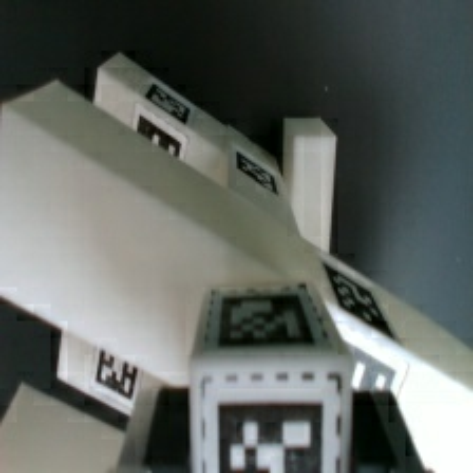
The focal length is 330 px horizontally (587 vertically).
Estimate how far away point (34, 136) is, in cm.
8.7
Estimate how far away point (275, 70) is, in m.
0.18
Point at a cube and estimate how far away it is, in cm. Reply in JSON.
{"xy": [271, 372], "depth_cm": 6.3}
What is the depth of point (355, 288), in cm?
10.6
